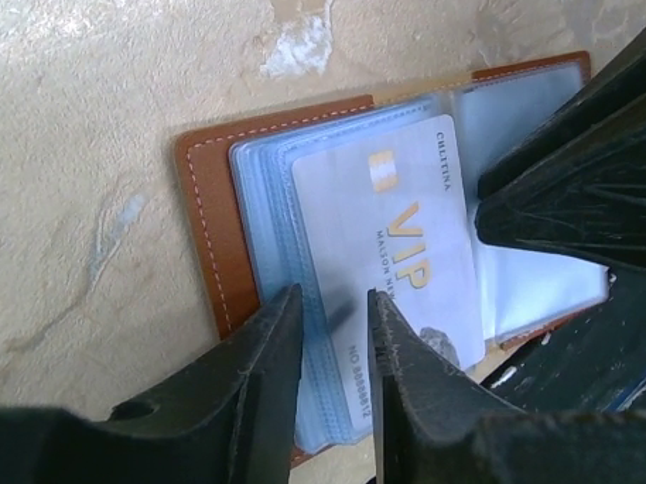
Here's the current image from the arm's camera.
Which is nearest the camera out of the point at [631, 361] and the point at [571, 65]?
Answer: the point at [571, 65]
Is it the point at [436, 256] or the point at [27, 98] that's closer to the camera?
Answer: the point at [27, 98]
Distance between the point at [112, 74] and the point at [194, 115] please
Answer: around 21mm
